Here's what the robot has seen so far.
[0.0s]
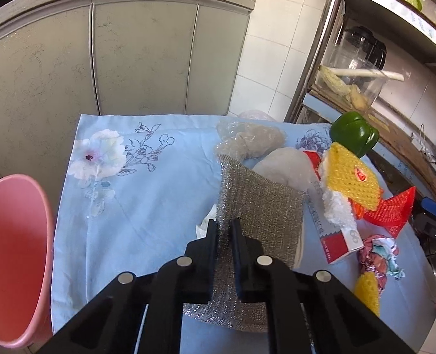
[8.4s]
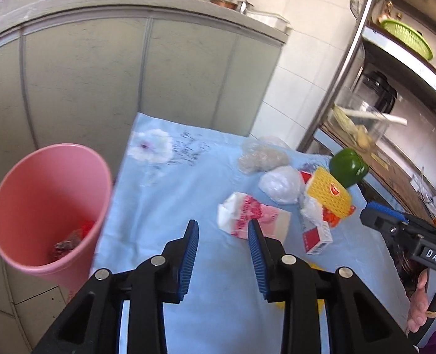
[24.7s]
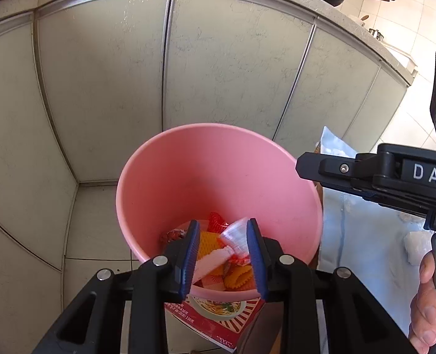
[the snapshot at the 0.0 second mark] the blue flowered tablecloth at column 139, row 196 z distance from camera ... 18.3 centimetres
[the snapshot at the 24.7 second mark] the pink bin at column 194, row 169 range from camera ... 29.8 centimetres
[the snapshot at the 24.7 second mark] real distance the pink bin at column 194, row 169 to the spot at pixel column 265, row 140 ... 11.6 centimetres
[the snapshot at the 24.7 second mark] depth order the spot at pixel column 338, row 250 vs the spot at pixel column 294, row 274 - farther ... the spot at pixel column 338, row 250
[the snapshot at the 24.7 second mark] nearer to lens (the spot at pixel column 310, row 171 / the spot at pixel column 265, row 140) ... the spot at pixel column 310, row 171
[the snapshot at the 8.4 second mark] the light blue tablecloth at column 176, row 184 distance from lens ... 27.0 centimetres
